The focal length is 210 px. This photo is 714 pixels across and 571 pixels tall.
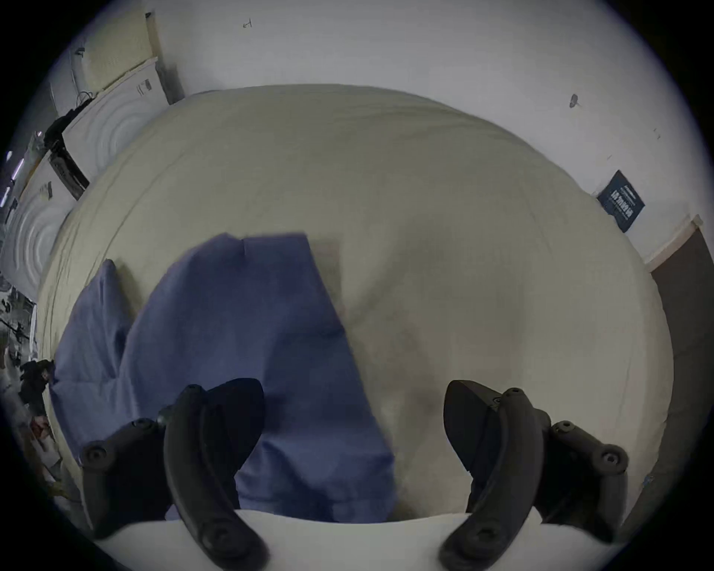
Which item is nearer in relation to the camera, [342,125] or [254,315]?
[254,315]

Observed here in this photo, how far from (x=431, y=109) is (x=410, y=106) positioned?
4.9 centimetres

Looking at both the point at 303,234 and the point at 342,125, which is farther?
the point at 342,125

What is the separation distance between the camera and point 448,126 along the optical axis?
10.73 inches

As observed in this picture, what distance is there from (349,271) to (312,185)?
0.098 meters

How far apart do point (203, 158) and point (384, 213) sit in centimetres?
27.1

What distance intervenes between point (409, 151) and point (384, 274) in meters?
0.175

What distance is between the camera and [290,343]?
0.121 metres

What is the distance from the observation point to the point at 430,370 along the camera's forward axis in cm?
11.6

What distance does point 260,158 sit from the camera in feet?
0.662

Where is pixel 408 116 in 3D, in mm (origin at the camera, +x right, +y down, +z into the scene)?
(87, -288, 277)

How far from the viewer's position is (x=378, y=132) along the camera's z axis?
0.774ft

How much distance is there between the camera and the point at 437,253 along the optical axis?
0.497 ft

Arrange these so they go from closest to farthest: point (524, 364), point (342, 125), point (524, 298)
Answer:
point (524, 364), point (524, 298), point (342, 125)

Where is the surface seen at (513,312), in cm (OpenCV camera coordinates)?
(12.0, 2.0, 13.3)

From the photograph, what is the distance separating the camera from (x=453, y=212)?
17.3 centimetres

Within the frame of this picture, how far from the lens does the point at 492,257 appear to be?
15.3cm

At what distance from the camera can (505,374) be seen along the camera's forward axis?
4.47 inches

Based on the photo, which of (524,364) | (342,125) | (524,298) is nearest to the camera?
(524,364)

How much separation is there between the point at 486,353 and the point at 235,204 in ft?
0.785

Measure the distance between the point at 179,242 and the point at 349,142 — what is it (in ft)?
0.711

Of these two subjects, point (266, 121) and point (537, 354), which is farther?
point (266, 121)

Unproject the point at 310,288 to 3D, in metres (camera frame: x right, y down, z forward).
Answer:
(-0.030, 0.001, 0.135)
